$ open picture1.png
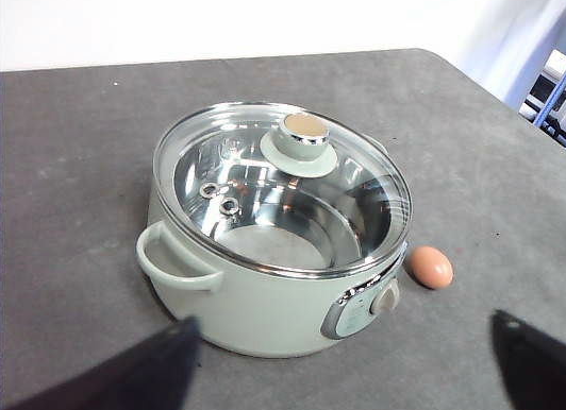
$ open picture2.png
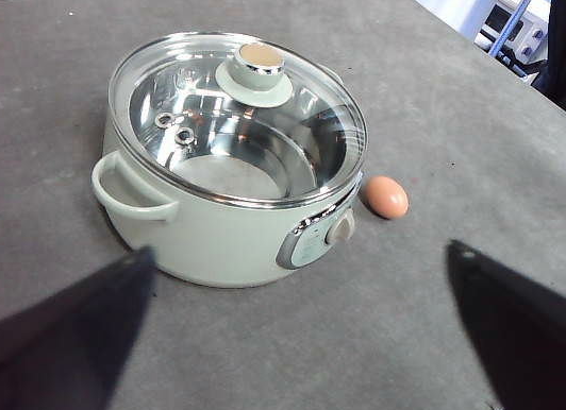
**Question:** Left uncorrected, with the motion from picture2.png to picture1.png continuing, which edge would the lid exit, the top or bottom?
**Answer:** bottom

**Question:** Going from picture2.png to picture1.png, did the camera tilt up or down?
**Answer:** up

